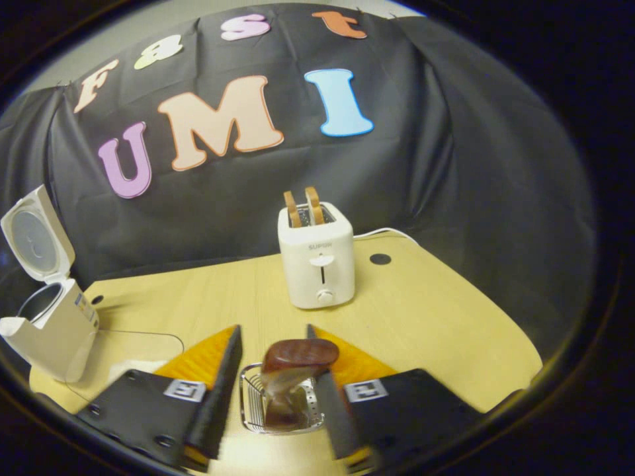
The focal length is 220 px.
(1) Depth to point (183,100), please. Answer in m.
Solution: Approximately 0.42 meters
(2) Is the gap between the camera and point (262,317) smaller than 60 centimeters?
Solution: Yes
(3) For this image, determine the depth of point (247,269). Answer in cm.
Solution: Approximately 51 centimeters
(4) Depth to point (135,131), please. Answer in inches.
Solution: Approximately 16 inches
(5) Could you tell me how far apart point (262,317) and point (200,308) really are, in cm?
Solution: Approximately 15 centimeters
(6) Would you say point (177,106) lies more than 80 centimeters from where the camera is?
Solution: No
